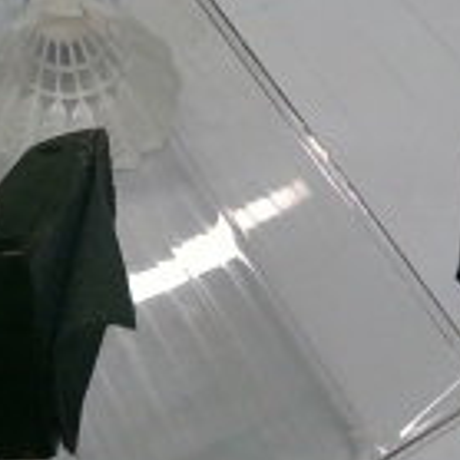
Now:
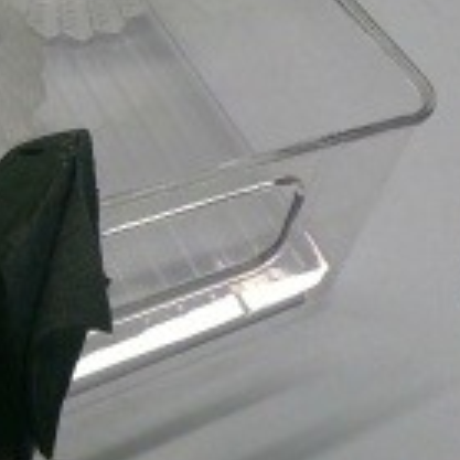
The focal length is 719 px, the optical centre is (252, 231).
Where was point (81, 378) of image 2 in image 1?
out of view
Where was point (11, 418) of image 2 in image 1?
on the gripper
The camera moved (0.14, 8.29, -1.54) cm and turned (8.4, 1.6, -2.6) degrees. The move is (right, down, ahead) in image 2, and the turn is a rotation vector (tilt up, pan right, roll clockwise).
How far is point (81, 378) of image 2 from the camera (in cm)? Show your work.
Same point in image 1: out of view, so can't triangulate
Estimated depth ≈ 18.1 cm
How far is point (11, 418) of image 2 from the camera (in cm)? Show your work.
Same point in image 1: it moves with the camera, so can't triangulate
Estimated depth ≈ 8.1 cm
